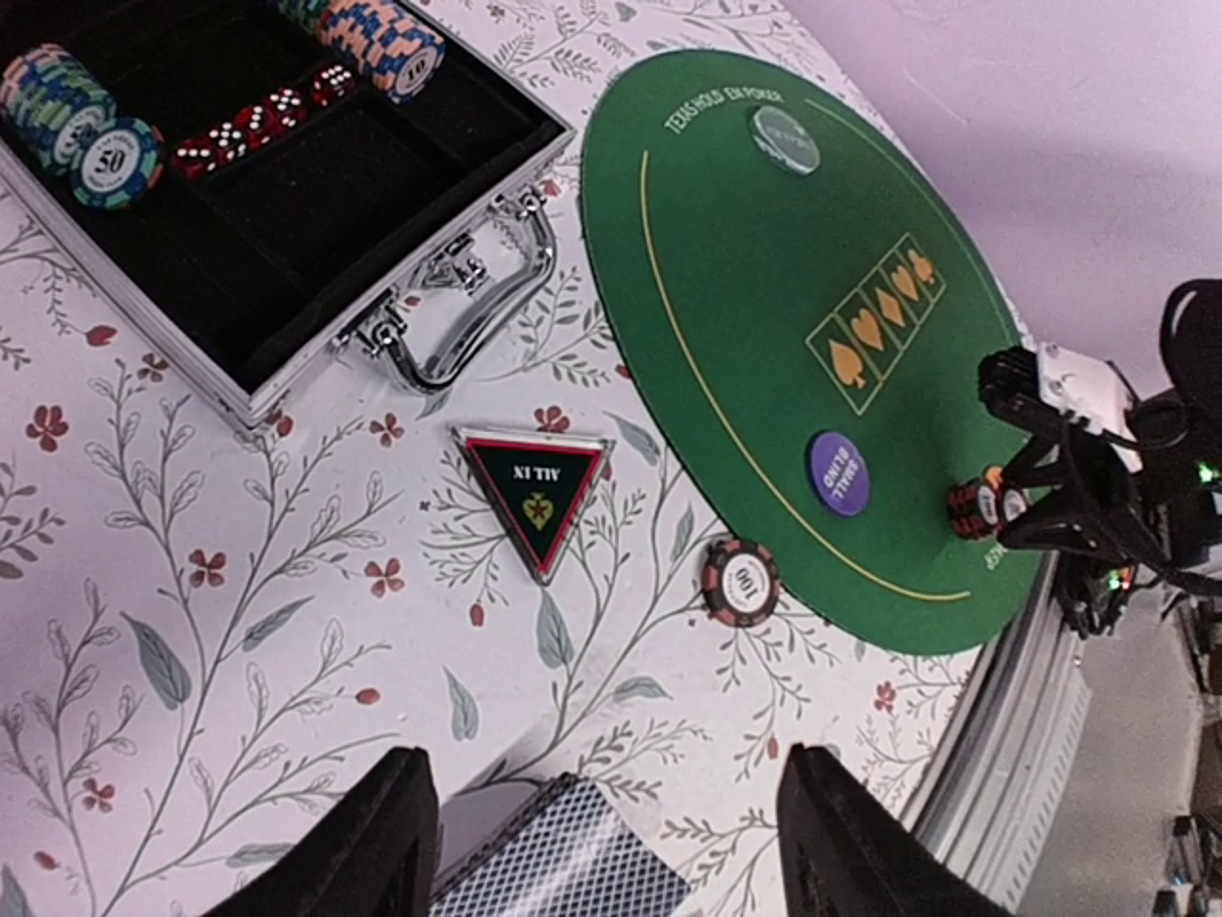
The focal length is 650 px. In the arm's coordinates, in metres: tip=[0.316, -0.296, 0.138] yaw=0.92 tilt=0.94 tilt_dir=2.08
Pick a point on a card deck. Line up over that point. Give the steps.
Card deck: at (554, 870)
Spot straight below the gripper: (420, 732)
Error right in the image ≈ 0.040 m
Error up in the image ≈ -0.045 m
Image right, in the arm's axes = (cos(yaw), sin(yaw)) = (cos(0.92), sin(0.92)) = (0.606, 0.796)
Image up, in the arm's axes = (-sin(yaw), cos(yaw)) = (-0.796, 0.606)
Move = error right × image right + error up × image up = 0.040 × (0.606, 0.796) + (-0.045) × (-0.796, 0.606) = (0.060, 0.005) m
Goal = tip + move = (0.316, -0.296) + (0.060, 0.005) = (0.376, -0.291) m
Distance to move = √(0.060² + 0.005²) = 0.060 m
Lined up before the move (within 0.02 m)? 0.060 ≥ 0.02, so no
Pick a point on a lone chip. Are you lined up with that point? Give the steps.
Lone chip: at (739, 579)
Spot straight below the gripper: (420, 732)
Error right in the image ≈ 0.136 m
Error up in the image ≈ 0.066 m
Image right, in the arm's axes = (cos(yaw), sin(yaw)) = (cos(0.92), sin(0.92)) = (0.606, 0.796)
Image up, in the arm's axes = (-sin(yaw), cos(yaw)) = (-0.796, 0.606)
Move = error right × image right + error up × image up = 0.136 × (0.606, 0.796) + 0.066 × (-0.796, 0.606) = (0.030, 0.148) m
Goal = tip + move = (0.316, -0.296) + (0.030, 0.148) = (0.346, -0.148) m
Distance to move = √(0.030² + 0.148²) = 0.151 m
Lined up (within 0.02 m)? 0.151 ≥ 0.02, so no
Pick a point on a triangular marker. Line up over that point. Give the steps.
Triangular marker: at (535, 493)
Spot straight below the gripper: (420, 732)
Error right in the image ≈ 0.037 m
Error up in the image ≈ 0.091 m
Image right, in the arm's axes = (cos(yaw), sin(yaw)) = (cos(0.92), sin(0.92)) = (0.606, 0.796)
Image up, in the arm's axes = (-sin(yaw), cos(yaw)) = (-0.796, 0.606)
Move = error right × image right + error up × image up = 0.037 × (0.606, 0.796) + 0.091 × (-0.796, 0.606) = (-0.050, 0.085) m
Goal = tip + move = (0.316, -0.296) + (-0.050, 0.085) = (0.266, -0.211) m
Distance to move = √((-0.050)² + 0.085²) = 0.099 m
Lined up before the move (within 0.02 m)? 0.099 ≥ 0.02, so no
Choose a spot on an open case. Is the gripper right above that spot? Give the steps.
Open case: at (287, 191)
Spot straight below the gripper: (420, 732)
Error right in the image ≈ -0.084 m
Error up in the image ≈ 0.199 m
Image right, in the arm's axes = (cos(yaw), sin(yaw)) = (cos(0.92), sin(0.92)) = (0.606, 0.796)
Image up, in the arm's axes = (-sin(yaw), cos(yaw)) = (-0.796, 0.606)
Move = error right × image right + error up × image up = -0.084 × (0.606, 0.796) + 0.199 × (-0.796, 0.606) = (-0.209, 0.054) m
Goal = tip + move = (0.316, -0.296) + (-0.209, 0.054) = (0.107, -0.242) m
Distance to move = √((-0.209)² + 0.054²) = 0.216 m
Lined up (within 0.02 m)? 0.216 ≥ 0.02, so no
